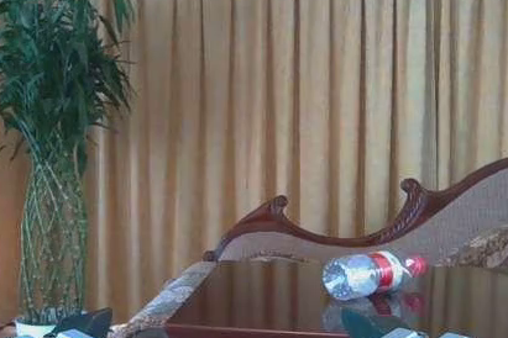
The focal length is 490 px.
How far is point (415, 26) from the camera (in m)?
2.49
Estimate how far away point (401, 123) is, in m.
2.54
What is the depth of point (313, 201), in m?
2.66
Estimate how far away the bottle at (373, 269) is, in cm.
73.5
